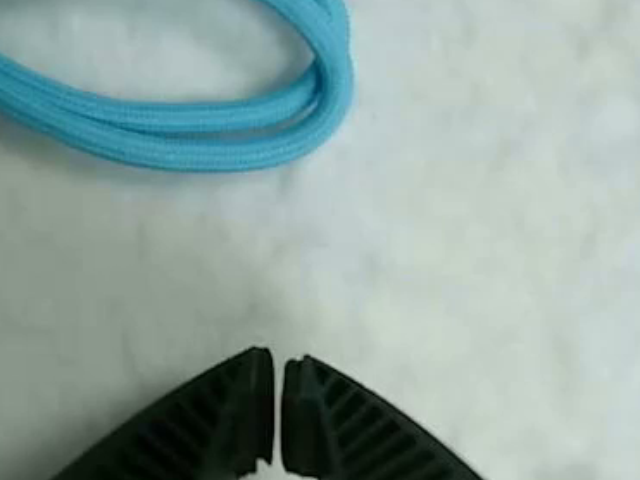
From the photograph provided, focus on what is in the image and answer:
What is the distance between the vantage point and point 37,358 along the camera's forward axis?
14.0 cm

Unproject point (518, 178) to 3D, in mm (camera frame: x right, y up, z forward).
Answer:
(38, 12, 152)

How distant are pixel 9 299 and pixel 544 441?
102 millimetres

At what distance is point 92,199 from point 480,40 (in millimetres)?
80

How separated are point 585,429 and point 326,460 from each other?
63mm

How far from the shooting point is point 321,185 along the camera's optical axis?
14.8 cm

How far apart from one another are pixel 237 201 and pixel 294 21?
34 mm

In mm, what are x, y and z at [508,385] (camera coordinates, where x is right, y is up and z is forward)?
(35, -27, 147)

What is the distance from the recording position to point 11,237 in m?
0.142

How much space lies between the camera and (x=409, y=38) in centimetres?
15.2

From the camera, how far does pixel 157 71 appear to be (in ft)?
0.480

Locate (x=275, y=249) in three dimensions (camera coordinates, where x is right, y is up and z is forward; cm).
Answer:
(-0.8, -0.2, 14.6)

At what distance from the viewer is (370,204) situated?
0.148 meters

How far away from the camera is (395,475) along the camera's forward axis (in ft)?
0.336

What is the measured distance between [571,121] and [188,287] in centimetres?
8.0

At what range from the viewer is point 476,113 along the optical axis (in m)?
0.152

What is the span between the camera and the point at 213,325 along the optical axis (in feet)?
0.470

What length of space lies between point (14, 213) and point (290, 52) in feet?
0.194
